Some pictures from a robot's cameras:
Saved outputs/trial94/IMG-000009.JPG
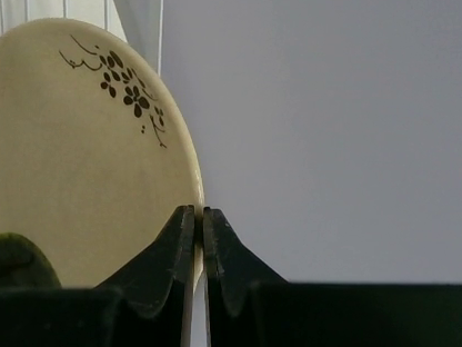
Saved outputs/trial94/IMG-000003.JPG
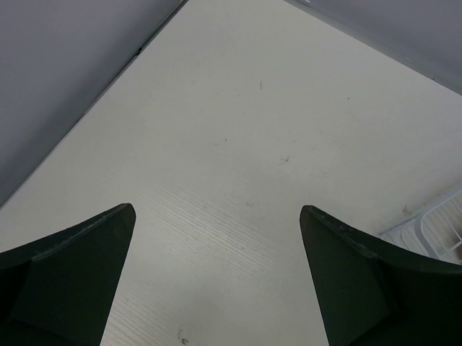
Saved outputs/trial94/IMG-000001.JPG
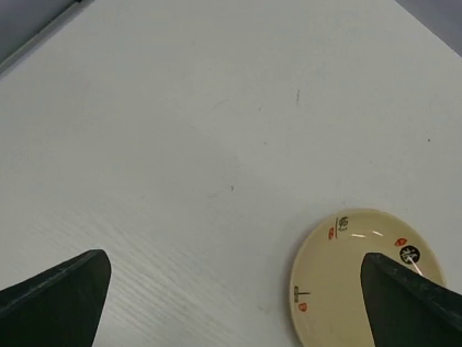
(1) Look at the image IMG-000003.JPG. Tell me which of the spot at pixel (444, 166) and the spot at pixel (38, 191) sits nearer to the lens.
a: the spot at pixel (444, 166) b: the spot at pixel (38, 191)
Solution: b
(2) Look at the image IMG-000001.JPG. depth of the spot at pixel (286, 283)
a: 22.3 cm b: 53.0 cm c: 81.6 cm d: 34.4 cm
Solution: d
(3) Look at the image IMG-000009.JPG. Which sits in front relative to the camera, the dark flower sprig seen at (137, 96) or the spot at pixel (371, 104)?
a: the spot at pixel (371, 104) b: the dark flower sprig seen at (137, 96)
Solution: b
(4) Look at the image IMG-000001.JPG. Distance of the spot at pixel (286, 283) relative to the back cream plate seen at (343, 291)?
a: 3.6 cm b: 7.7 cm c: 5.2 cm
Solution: c
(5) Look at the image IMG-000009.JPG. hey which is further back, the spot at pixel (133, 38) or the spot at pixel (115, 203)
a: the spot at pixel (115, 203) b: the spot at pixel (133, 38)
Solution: b
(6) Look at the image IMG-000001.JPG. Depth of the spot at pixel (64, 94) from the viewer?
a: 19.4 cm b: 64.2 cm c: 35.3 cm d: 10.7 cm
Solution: c
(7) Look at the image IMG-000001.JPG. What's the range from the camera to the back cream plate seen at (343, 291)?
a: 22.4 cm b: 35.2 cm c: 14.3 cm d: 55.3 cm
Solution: b
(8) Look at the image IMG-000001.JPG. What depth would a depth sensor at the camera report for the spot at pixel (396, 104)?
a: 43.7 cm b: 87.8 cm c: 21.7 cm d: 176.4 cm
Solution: a
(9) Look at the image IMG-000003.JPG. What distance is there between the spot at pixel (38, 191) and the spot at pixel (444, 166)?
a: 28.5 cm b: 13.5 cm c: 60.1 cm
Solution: c
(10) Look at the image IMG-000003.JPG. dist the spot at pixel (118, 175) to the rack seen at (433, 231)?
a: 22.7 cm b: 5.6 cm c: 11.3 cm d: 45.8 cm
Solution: d
